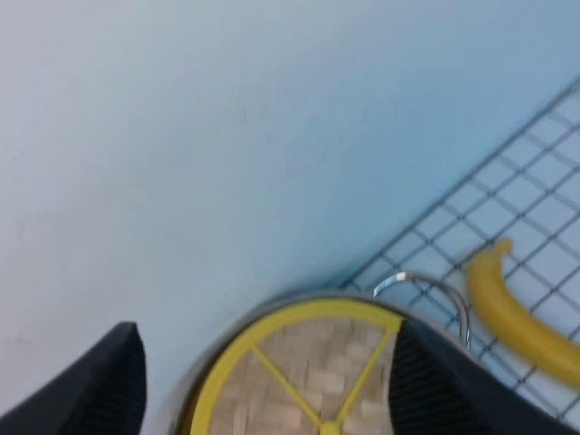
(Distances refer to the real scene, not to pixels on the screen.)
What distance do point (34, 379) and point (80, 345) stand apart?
1.31 inches

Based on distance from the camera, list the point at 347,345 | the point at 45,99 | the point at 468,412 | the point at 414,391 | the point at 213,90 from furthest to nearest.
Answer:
the point at 347,345 → the point at 213,90 → the point at 45,99 → the point at 414,391 → the point at 468,412

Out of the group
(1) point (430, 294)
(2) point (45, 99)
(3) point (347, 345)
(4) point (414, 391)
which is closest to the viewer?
(4) point (414, 391)

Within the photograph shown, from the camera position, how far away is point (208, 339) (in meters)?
0.453

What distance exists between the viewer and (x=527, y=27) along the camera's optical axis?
1.674 feet

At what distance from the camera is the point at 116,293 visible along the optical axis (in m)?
0.342

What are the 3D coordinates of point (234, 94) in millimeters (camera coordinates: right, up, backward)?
(-32, 72, -319)

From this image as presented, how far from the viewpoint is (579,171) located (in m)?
0.609

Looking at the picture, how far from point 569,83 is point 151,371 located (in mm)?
571

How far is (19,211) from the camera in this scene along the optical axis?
0.855ft

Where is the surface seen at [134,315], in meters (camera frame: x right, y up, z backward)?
(-0.106, -0.067, -0.366)

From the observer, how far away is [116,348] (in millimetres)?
98

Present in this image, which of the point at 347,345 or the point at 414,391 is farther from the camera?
the point at 347,345

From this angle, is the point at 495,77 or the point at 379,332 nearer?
the point at 379,332

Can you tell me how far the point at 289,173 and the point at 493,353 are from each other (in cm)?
26.5

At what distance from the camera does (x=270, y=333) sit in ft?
1.482

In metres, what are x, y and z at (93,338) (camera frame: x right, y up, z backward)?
(-0.128, -0.079, -0.349)

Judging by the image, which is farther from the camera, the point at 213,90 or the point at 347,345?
the point at 347,345

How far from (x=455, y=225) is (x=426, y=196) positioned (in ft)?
0.148

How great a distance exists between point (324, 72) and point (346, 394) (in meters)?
0.240

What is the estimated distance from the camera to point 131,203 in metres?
0.309

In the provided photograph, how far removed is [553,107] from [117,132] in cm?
56.4

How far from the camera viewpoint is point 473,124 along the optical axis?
0.556m
